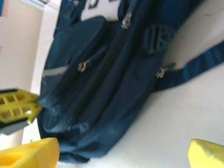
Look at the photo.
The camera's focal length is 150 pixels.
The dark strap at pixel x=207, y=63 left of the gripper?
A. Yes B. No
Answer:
B
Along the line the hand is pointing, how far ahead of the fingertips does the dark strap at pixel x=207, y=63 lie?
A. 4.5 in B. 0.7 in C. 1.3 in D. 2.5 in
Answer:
A
